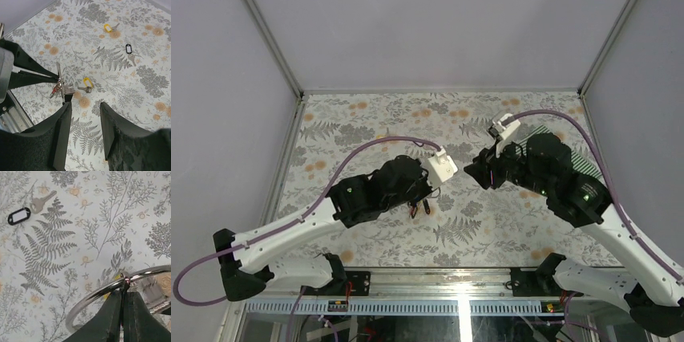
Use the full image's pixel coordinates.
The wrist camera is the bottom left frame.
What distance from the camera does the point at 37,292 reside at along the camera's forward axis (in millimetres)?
467

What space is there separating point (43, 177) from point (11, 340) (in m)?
0.274

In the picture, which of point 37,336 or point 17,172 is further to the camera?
point 17,172

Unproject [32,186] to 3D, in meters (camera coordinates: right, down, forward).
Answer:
(-0.087, -0.117, 0.492)

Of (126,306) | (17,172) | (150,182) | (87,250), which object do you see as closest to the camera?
(126,306)

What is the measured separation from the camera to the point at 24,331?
1.543 feet

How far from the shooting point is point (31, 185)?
0.493m

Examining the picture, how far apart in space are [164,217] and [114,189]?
9.0 cm

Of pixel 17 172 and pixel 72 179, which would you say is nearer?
pixel 72 179

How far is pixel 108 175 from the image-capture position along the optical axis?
429 mm

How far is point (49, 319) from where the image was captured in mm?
452

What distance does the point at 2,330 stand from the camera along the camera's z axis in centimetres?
49.1

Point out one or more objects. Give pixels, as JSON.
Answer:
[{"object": "silver keyring", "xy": [164, 273]}]

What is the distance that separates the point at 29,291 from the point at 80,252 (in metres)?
0.110

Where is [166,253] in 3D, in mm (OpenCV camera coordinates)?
(111, -4, 377)

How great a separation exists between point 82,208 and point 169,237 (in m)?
0.145

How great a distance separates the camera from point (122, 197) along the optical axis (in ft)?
1.359

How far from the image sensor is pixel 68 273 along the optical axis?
44.4cm
